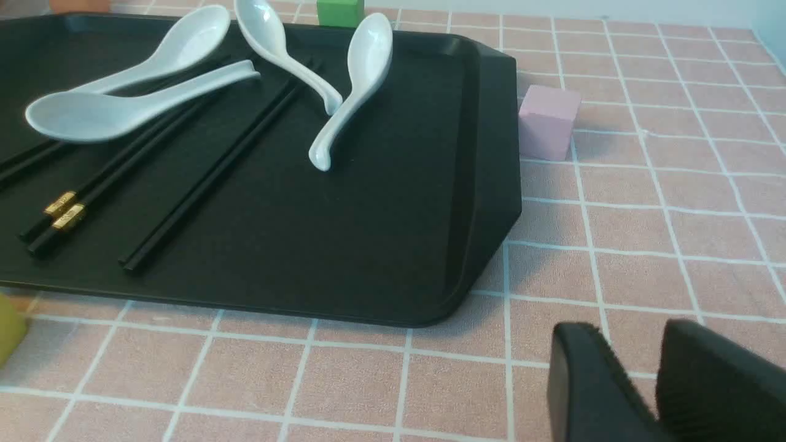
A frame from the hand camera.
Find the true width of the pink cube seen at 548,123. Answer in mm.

36 mm

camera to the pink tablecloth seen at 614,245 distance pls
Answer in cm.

32.5 cm

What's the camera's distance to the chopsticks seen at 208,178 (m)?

0.368 m

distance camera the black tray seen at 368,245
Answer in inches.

12.8 in

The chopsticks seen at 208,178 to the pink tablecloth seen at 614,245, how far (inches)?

10.2 in

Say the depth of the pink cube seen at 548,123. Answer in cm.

36.8 cm

